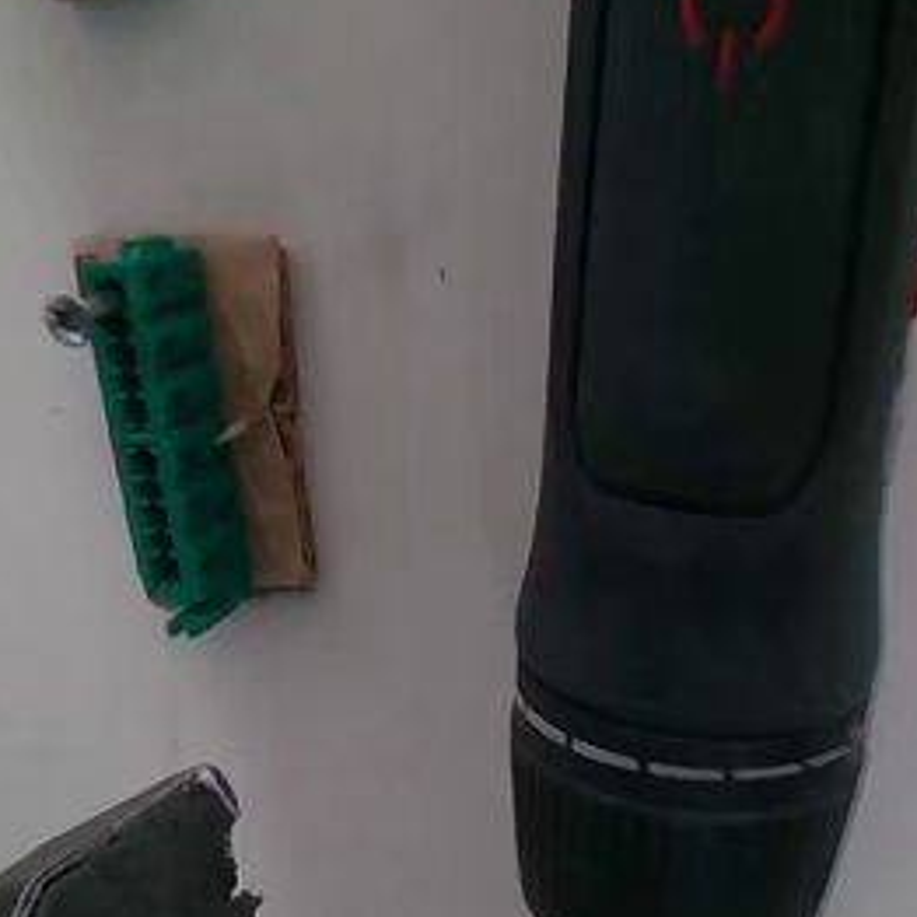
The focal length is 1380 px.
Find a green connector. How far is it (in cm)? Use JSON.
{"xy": [148, 330], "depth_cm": 15.5}
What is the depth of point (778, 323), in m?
0.115
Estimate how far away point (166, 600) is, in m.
0.171
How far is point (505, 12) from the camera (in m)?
0.147
